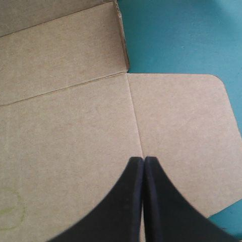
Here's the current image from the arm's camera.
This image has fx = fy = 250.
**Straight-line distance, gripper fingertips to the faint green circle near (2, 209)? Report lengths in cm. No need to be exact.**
21 cm

